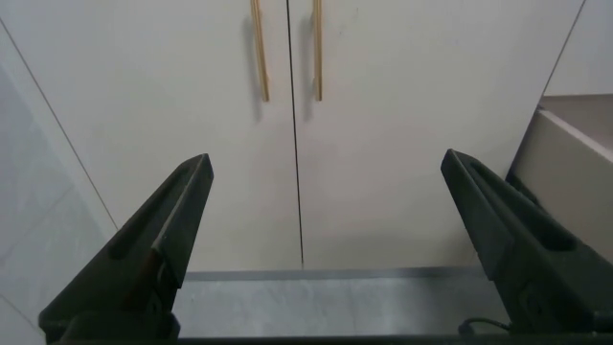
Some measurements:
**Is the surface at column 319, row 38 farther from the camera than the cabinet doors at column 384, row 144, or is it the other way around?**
the cabinet doors at column 384, row 144

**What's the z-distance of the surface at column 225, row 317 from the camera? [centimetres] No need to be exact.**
roughly 76 centimetres

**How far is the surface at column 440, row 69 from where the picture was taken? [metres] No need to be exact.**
roughly 0.47 metres

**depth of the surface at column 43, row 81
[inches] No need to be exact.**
roughly 19 inches

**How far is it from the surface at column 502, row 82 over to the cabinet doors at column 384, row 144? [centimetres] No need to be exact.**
roughly 20 centimetres

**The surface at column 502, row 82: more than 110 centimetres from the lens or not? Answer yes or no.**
no

